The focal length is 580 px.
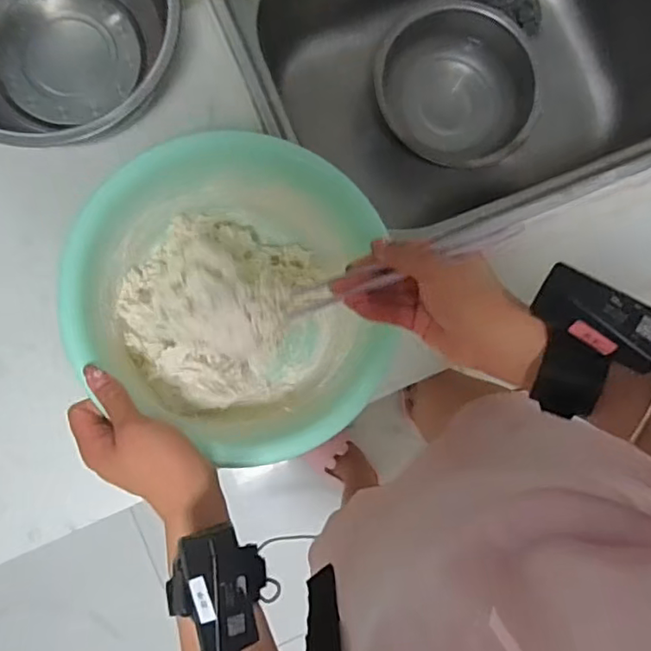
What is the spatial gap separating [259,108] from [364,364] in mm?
282

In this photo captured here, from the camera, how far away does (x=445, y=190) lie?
32.33 inches

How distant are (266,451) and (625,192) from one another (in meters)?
0.446

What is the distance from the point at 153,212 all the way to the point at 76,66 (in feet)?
0.611

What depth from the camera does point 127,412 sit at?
40.0 cm

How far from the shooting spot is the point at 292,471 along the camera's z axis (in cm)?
127.2

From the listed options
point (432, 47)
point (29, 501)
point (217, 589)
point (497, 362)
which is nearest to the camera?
point (217, 589)

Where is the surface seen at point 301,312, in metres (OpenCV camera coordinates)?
(-0.022, -0.012, 0.548)

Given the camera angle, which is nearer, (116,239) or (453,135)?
(116,239)

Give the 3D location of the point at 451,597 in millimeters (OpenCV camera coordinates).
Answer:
(70, 151, 326)

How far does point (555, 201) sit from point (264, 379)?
33.3 cm

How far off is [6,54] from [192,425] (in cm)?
39.0

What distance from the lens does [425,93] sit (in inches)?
30.09

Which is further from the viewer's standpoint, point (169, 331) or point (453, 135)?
point (453, 135)

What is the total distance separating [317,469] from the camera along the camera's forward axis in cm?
127.4

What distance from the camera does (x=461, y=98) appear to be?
2.514 feet

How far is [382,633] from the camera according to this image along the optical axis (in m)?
0.346

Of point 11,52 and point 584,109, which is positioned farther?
point 584,109

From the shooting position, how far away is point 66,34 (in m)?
0.557

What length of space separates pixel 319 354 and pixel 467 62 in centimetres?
45.4

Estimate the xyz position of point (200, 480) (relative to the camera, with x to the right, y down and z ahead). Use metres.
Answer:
(-0.085, 0.105, 0.396)

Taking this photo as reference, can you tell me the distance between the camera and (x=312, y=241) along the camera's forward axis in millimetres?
545

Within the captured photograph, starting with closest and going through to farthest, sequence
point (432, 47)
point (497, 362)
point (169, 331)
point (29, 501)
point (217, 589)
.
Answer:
point (217, 589)
point (497, 362)
point (169, 331)
point (29, 501)
point (432, 47)
